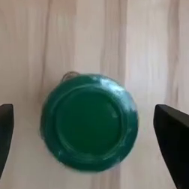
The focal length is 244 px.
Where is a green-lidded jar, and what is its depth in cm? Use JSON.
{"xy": [89, 121], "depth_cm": 11.0}
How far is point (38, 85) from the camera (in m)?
0.219
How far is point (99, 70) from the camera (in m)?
0.219
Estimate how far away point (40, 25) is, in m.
0.224
